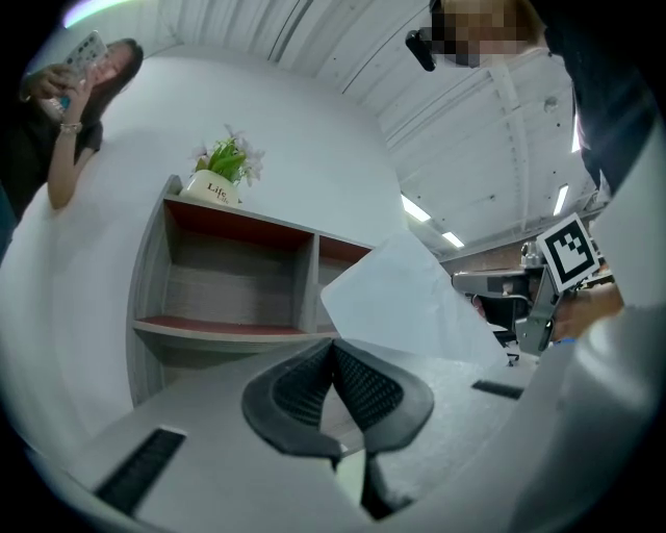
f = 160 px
The scene depth at pixel x=417, y=138 is 1548 millimeters.
Pixel x=401, y=125 lies at roughly 1403 millimeters from the camera.
The distance of pixel x=247, y=177 from pixel x=238, y=335 is about 373 millimeters.
The distance separating pixel x=417, y=138 and pixel x=287, y=284 is roughly 2354 millimeters.
From where the picture was taken, pixel x=287, y=284 is about 411 millimeters away.
